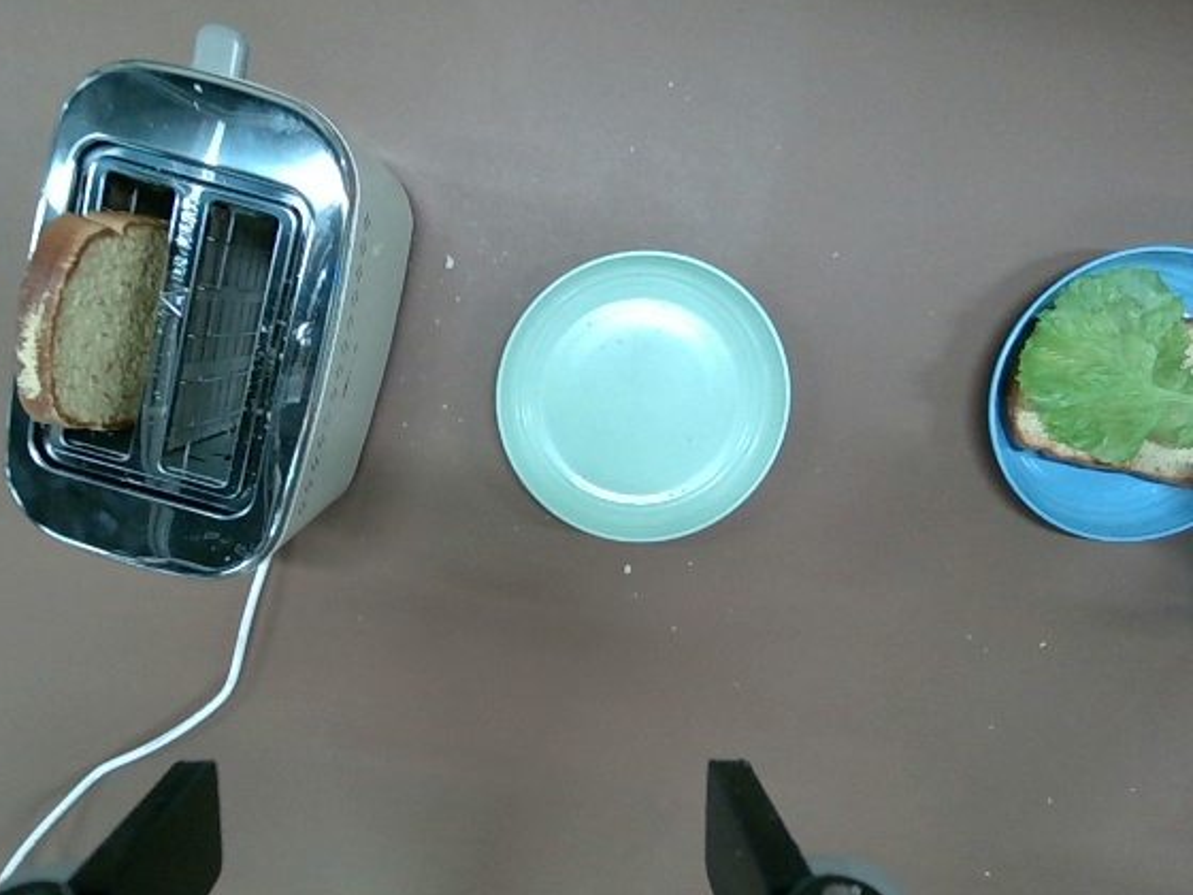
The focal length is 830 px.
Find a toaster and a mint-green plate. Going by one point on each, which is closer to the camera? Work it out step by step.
Toaster: pixel (320, 307), depth ~ 40.3 cm
Mint-green plate: pixel (644, 397), depth ~ 57.8 cm
Comparison: 40.3 < 57.8
Closer: toaster
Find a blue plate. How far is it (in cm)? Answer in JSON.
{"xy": [1106, 501], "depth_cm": 57.3}
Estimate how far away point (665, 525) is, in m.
0.582
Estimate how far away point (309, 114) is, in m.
0.386
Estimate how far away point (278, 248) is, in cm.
39.6
